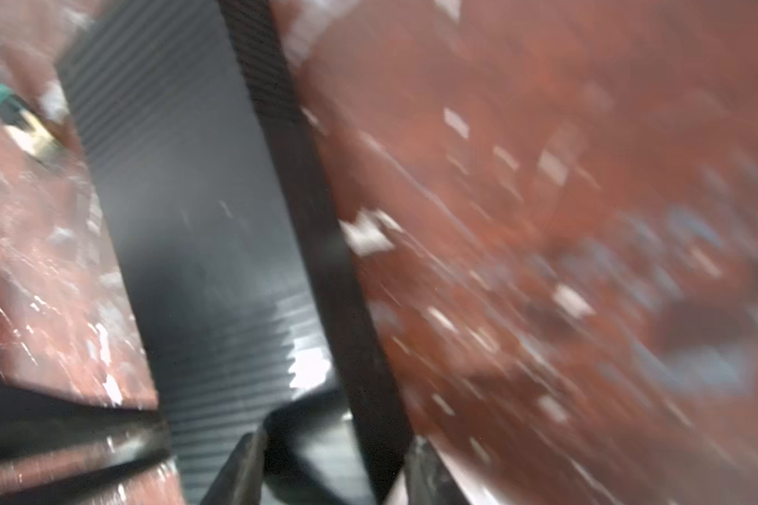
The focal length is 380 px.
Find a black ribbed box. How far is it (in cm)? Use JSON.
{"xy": [244, 289], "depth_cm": 9.5}
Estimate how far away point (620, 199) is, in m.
0.080
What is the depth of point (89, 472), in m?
0.109
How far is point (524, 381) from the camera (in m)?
0.092
